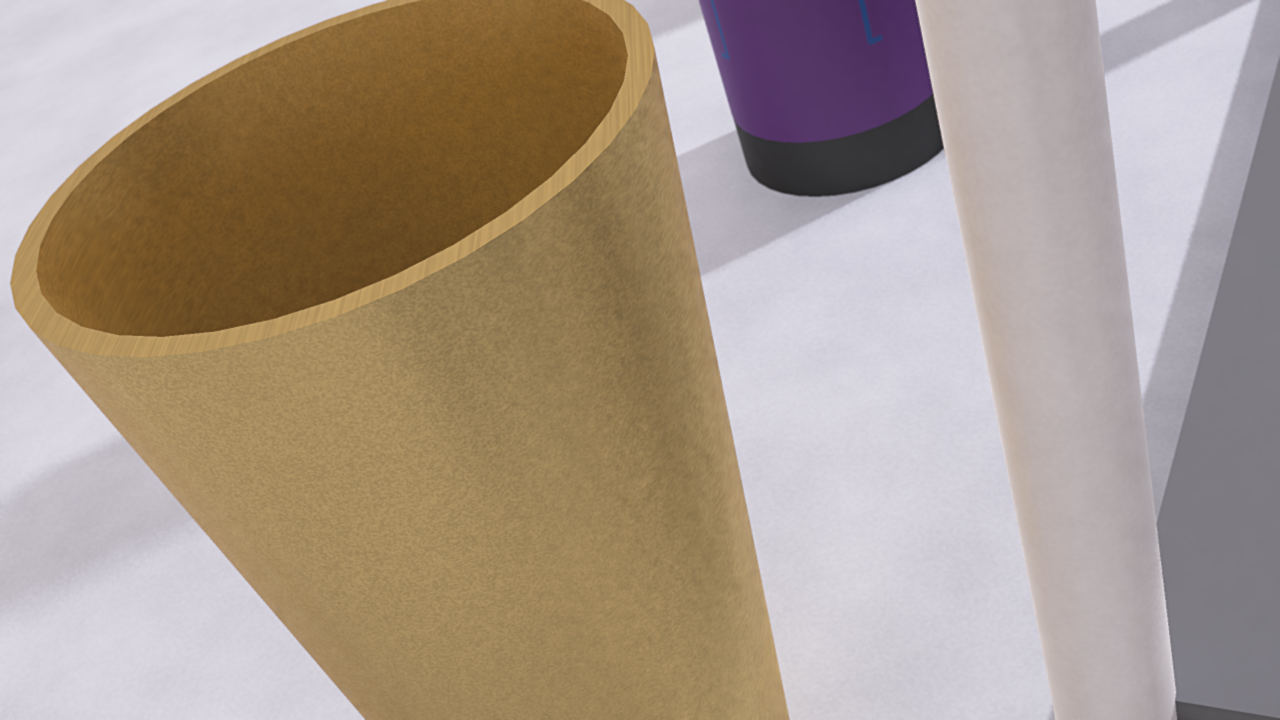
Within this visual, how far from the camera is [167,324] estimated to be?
0.603 ft

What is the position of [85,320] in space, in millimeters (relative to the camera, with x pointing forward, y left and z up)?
(165, 63, 4)

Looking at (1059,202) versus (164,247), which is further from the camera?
(164,247)

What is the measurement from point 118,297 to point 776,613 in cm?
11.9

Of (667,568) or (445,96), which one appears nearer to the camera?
(667,568)

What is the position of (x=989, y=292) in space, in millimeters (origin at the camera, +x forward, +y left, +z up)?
(150, -36, 7)

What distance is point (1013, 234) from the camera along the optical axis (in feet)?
0.47

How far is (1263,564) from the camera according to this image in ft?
0.67

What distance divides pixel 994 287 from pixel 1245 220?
13.7 centimetres

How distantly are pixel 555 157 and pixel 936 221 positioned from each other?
144mm

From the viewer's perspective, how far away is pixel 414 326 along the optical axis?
0.443 ft

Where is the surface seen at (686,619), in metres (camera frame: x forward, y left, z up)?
(0.179, -0.006, -0.032)

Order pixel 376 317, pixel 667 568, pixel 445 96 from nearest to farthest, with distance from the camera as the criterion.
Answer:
pixel 376 317
pixel 667 568
pixel 445 96

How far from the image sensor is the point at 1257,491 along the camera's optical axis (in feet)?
0.70

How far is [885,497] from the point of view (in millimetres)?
256

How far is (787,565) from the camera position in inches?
9.83

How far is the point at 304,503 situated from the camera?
0.487ft

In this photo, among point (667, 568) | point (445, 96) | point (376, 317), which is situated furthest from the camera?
point (445, 96)

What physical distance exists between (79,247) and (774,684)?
11.1 centimetres

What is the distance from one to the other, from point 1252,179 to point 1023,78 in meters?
0.16

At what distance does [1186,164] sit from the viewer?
1.005 feet

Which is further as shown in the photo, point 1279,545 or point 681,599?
point 1279,545

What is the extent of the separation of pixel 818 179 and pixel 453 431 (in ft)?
0.68
